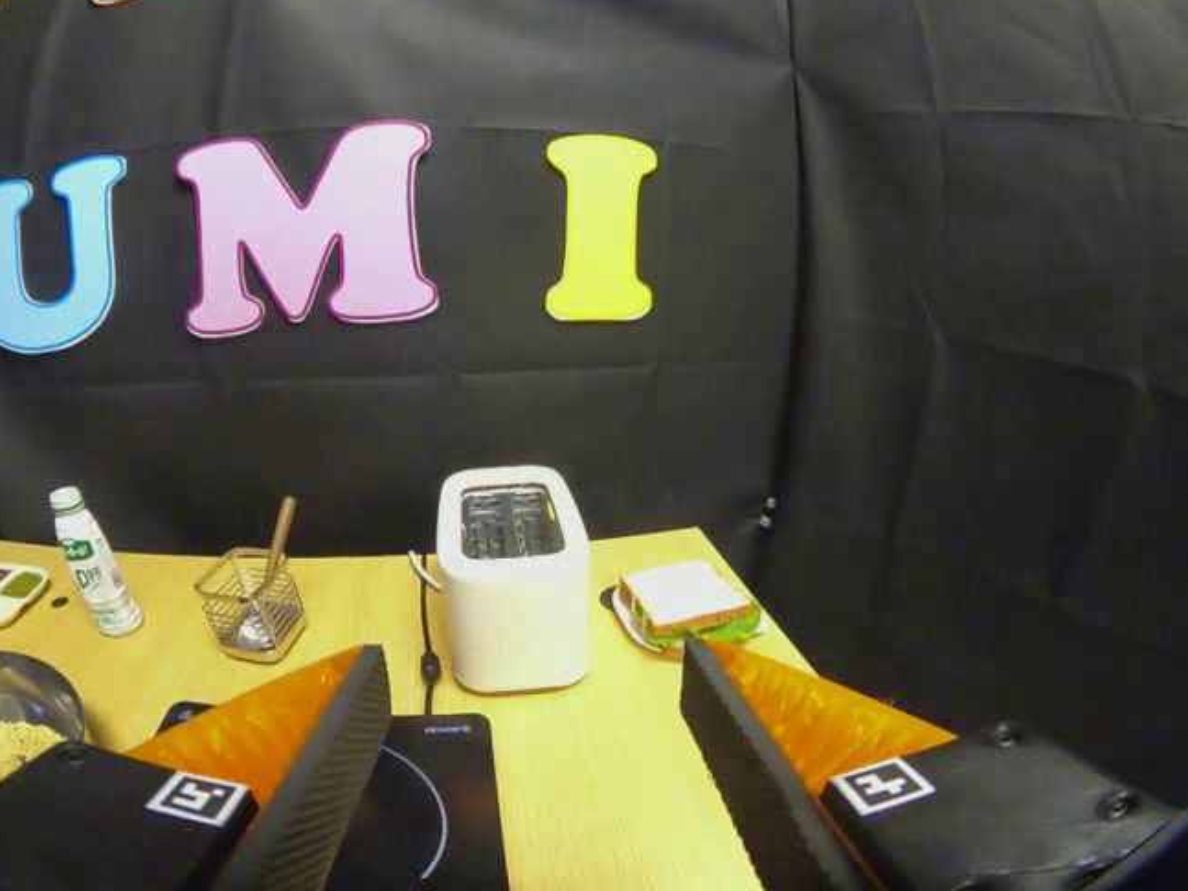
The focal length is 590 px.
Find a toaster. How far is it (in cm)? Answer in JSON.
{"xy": [513, 544], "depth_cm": 47.4}
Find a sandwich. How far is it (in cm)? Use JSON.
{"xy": [676, 599], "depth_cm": 53.0}
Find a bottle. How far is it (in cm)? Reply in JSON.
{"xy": [89, 553], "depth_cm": 49.9}
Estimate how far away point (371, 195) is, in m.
0.79
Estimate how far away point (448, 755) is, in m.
0.35
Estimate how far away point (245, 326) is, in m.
0.80
